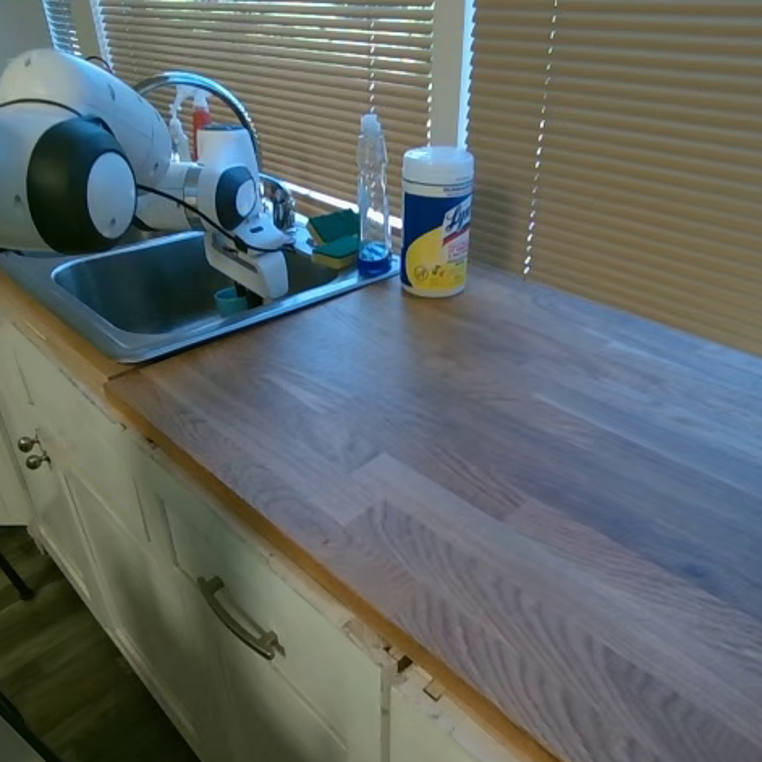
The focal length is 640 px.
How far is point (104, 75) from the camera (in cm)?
58.5
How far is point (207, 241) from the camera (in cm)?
109.0
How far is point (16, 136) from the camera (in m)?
0.478
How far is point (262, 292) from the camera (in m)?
1.016
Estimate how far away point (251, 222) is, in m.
0.984
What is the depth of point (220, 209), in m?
0.864
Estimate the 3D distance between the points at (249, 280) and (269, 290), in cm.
5.8
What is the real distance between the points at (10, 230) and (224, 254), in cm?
57.4
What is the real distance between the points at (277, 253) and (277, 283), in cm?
4.7
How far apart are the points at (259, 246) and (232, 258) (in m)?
0.108
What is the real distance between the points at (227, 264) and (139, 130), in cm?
45.1
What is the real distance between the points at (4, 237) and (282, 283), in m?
0.518
